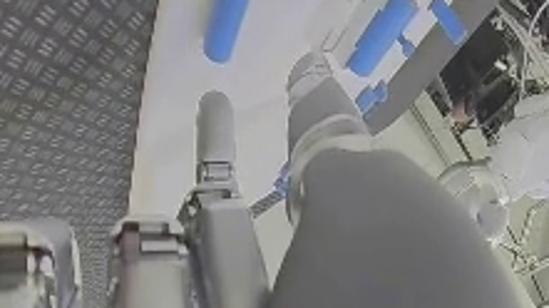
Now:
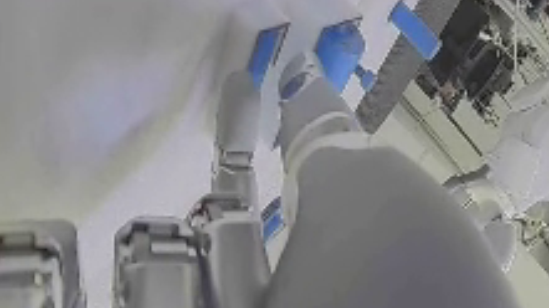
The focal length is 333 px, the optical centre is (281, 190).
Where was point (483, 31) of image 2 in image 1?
[500, 60]
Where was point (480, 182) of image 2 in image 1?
[481, 169]
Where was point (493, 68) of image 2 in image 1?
[505, 98]
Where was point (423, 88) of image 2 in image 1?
[436, 103]
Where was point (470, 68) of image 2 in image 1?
[483, 94]
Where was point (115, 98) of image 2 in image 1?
out of view
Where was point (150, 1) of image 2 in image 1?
out of view
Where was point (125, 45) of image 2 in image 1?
out of view
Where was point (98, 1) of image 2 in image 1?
out of view
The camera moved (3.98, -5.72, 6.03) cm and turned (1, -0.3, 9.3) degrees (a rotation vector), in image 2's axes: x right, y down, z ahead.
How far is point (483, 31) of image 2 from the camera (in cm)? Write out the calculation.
Match in image 1: (500, 60)
Lens distortion: too large to triangulate
Depth ~ 150.9 cm
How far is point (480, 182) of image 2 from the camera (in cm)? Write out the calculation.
Match in image 1: (481, 169)
Lens distortion: too large to triangulate
Depth ~ 34.2 cm
